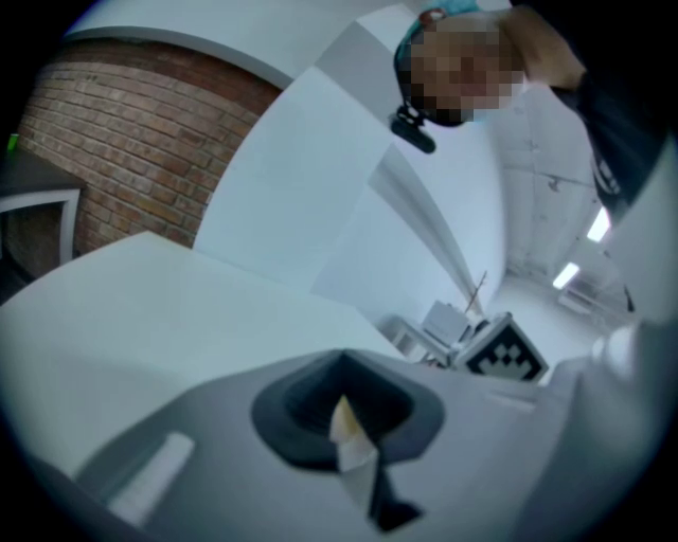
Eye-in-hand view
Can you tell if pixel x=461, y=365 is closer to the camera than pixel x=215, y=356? yes
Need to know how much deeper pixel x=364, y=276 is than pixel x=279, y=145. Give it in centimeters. 55.8
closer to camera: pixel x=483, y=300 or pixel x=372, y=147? pixel x=372, y=147
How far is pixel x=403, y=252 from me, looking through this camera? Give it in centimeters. 100.9
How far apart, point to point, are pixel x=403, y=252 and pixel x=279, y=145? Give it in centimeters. 89.8
